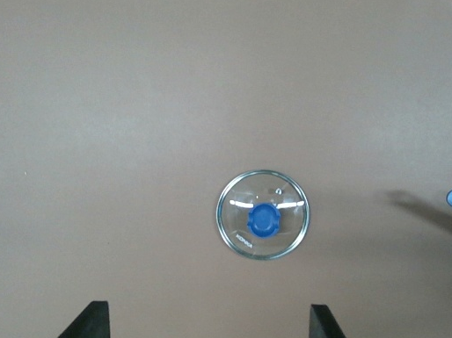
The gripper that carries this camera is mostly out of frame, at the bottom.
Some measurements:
> In this picture, the lid is left of the gripper or right?
right
> The lid relative to the end effector axis, up/down, as seen from the wrist camera? Give it in mm.
up 5
> 900 mm forward along the gripper axis — would that still leave it short of the lid?
No.
